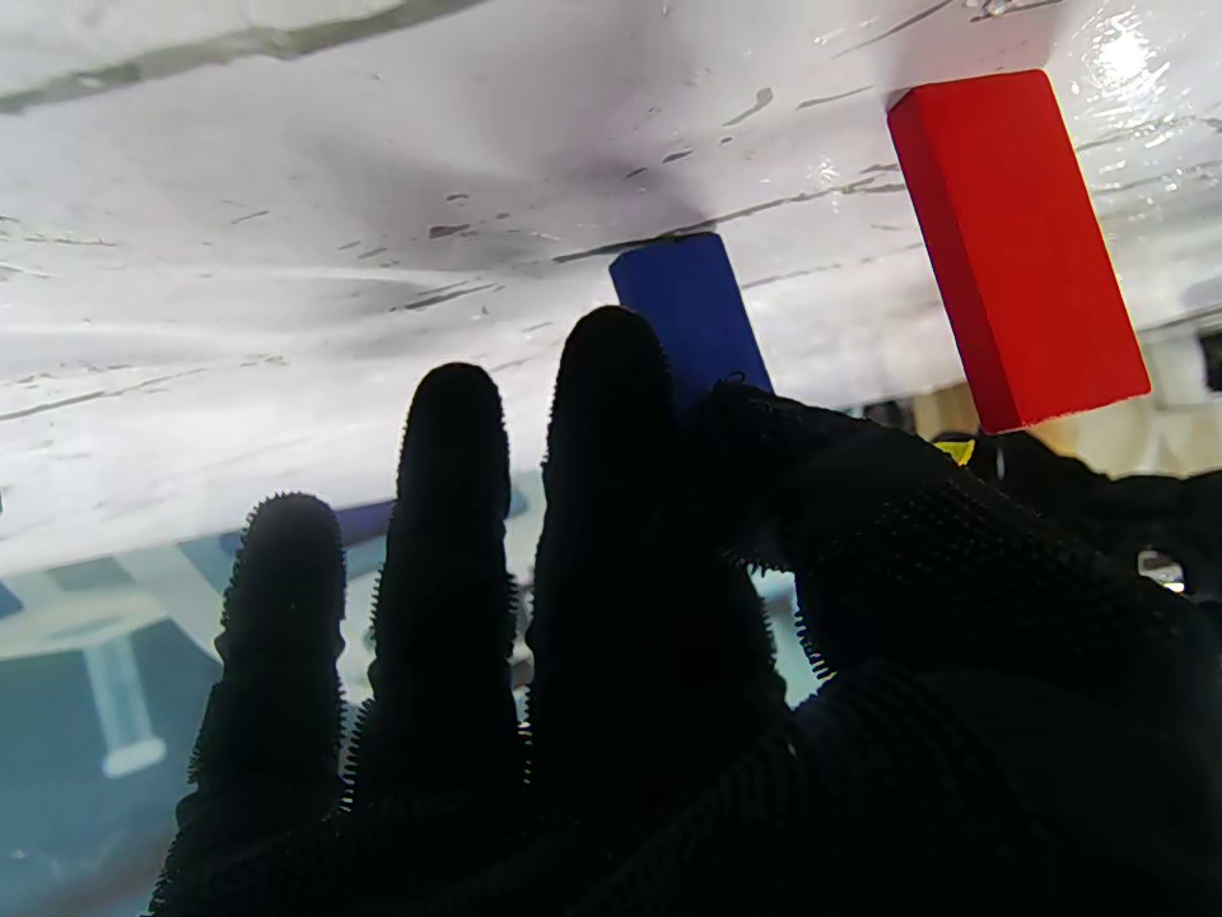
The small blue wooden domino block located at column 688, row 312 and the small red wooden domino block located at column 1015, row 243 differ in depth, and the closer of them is the small red wooden domino block.
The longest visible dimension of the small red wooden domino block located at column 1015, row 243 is 0.044 metres.
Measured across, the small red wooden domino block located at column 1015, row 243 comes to 0.021 metres.
